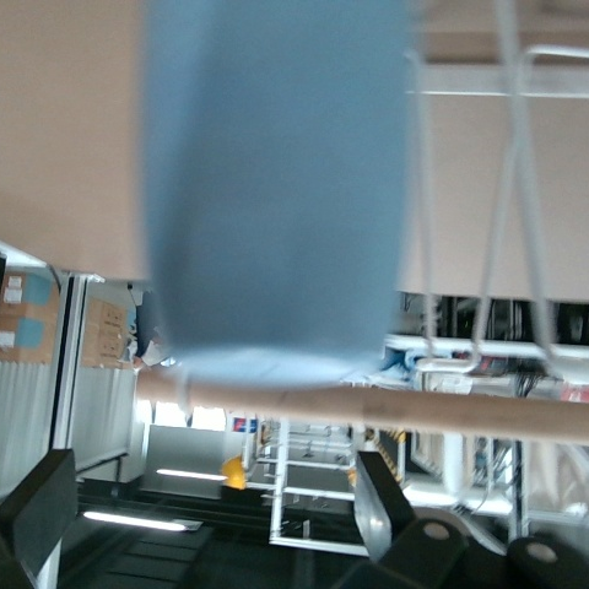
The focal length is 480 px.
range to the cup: 10.8 centimeters
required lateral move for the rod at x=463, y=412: Right
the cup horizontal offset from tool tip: 1.6 centimeters to the right
